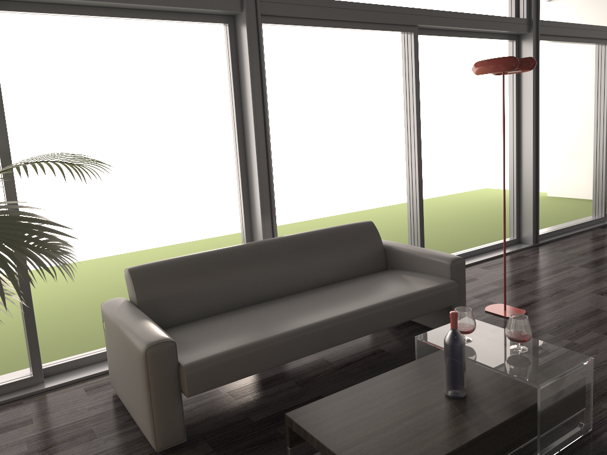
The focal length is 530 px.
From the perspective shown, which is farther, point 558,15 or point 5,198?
point 558,15

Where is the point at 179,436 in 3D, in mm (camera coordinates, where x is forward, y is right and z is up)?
(2387, -562, -1042)

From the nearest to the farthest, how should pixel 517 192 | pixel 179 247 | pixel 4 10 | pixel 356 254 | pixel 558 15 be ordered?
1. pixel 4 10
2. pixel 356 254
3. pixel 517 192
4. pixel 179 247
5. pixel 558 15

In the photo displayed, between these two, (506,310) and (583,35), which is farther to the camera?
(583,35)

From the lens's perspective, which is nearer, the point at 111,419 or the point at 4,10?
the point at 111,419

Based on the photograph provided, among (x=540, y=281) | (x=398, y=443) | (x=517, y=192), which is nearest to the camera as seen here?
(x=398, y=443)

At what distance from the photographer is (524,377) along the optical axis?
2.15 m

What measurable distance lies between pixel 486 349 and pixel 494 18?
12.1 ft

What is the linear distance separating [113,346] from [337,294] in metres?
1.29

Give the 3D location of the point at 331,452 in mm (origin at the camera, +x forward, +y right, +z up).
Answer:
(1920, 101, -896)

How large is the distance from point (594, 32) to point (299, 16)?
4.02m

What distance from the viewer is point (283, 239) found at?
11.3ft

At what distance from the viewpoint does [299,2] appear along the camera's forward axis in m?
3.81

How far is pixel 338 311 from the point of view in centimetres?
286

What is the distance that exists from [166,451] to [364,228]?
2.00 m

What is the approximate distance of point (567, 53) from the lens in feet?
27.3

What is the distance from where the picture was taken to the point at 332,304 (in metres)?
2.97

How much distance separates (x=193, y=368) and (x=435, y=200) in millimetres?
7523

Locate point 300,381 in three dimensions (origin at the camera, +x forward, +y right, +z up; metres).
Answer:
(2.98, -0.02, -0.99)

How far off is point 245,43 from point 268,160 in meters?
0.81

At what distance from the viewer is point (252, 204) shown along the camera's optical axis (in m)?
3.83

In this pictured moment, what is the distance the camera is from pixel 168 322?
9.57 feet

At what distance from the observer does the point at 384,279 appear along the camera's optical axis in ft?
11.2
